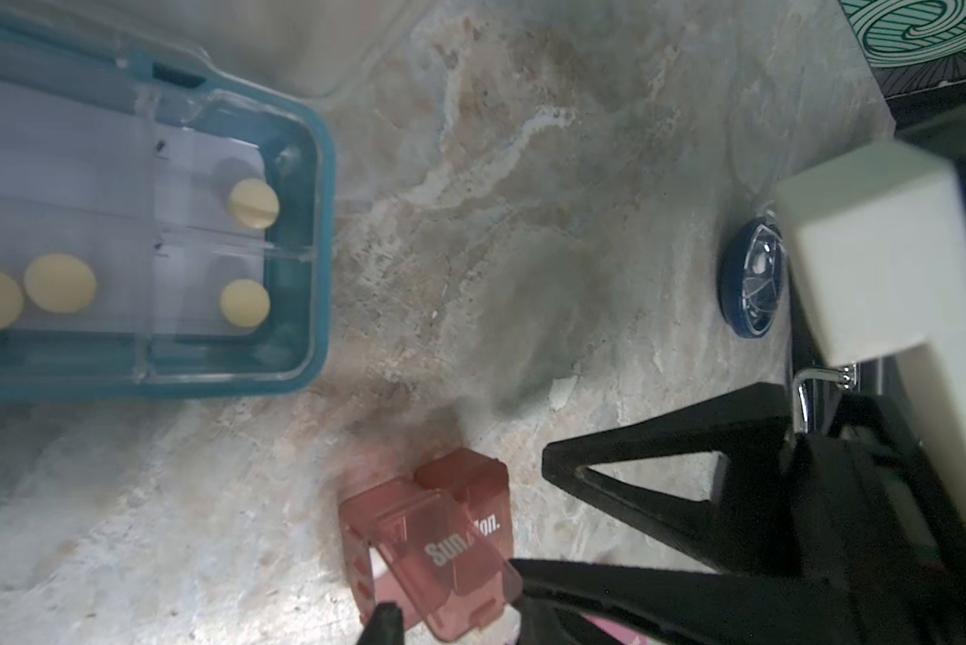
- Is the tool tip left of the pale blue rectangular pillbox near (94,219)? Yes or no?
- No.
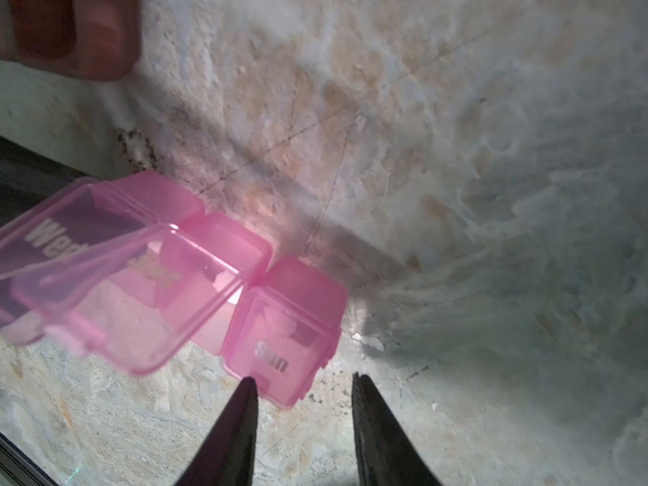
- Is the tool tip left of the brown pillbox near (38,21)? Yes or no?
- No.
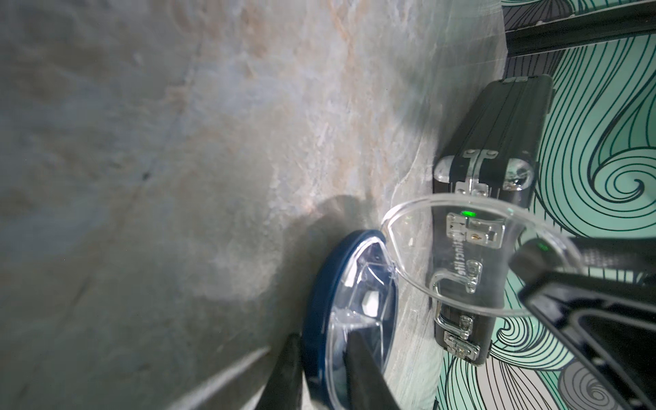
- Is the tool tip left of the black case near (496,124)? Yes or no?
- Yes.
